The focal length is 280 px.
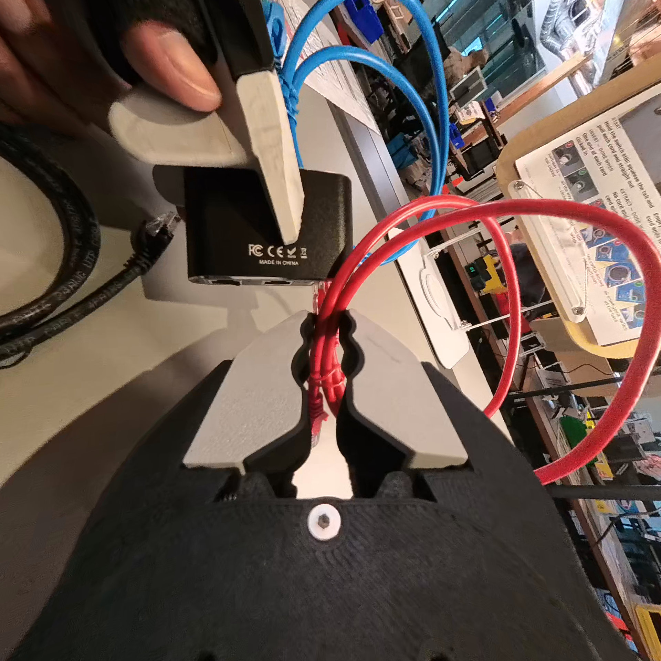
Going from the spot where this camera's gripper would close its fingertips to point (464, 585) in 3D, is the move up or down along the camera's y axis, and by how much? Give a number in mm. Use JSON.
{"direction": "down", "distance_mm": 48}

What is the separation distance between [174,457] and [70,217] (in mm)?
126

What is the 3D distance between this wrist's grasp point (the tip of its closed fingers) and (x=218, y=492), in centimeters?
9.9

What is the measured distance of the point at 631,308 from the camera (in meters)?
0.350

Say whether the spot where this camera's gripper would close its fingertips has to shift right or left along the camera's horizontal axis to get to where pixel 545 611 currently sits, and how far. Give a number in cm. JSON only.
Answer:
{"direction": "right", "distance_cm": 3.2}

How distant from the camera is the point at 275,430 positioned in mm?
70

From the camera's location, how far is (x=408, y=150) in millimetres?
3543

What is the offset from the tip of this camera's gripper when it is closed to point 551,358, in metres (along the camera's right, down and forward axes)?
(1.450, 0.193, 1.673)

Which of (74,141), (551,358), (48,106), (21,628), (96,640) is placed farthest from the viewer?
(551,358)

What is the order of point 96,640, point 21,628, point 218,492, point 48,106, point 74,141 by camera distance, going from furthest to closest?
1. point 74,141
2. point 48,106
3. point 21,628
4. point 218,492
5. point 96,640

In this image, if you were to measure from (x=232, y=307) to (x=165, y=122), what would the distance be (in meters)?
0.099

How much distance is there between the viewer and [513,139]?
40.1 centimetres

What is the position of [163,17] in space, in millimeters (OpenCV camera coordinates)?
(-50, -93, 82)

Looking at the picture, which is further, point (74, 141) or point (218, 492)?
point (74, 141)

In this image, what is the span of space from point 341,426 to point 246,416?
0.028 metres

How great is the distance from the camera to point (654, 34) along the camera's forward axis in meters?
4.077

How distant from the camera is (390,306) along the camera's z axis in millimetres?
335

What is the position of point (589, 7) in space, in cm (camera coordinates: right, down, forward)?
(405.3, -504.9, 433.8)

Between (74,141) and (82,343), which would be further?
(74,141)

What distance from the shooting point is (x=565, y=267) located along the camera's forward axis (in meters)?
0.380

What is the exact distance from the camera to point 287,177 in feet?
0.350

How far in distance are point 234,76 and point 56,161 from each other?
9.7cm

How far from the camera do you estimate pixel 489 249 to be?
6.102ft

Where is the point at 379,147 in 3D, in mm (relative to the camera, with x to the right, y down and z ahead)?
(92, -347, 526)

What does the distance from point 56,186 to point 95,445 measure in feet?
0.374

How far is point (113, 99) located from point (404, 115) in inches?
174.37

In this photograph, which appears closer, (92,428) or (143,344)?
(92,428)
